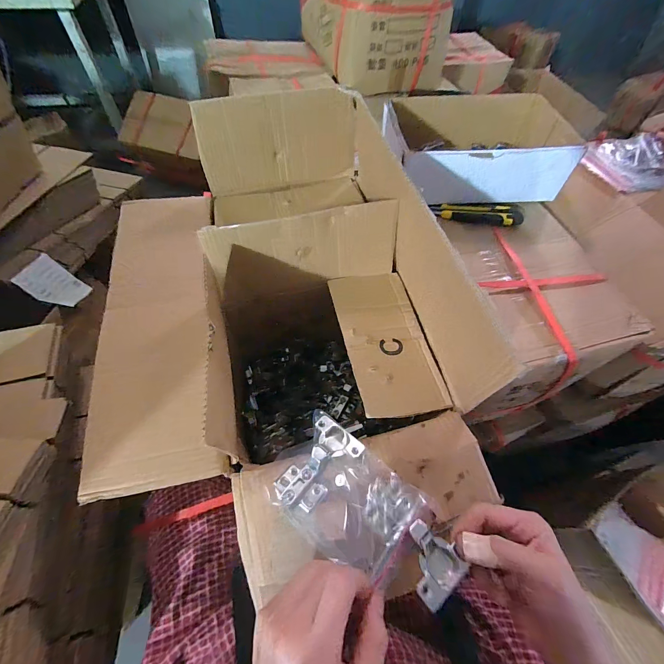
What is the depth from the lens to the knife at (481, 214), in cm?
57.8
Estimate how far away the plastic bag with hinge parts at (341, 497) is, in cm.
31.3
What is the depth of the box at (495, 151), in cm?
59.1
